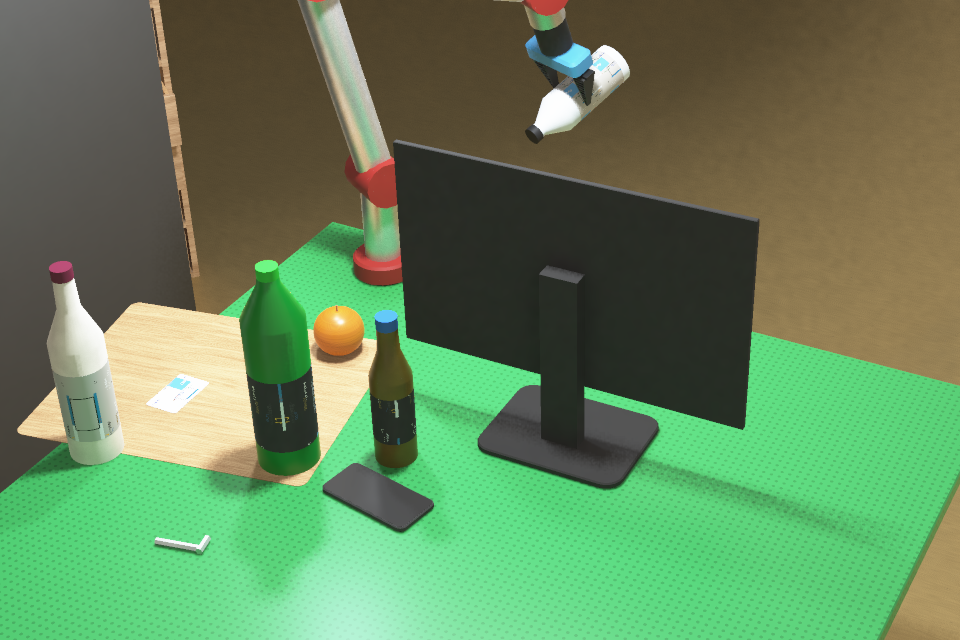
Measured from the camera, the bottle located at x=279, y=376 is 7.1 feet away.
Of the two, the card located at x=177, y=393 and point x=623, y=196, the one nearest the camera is point x=623, y=196.
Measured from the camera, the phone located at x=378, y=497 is 7.2 feet away.
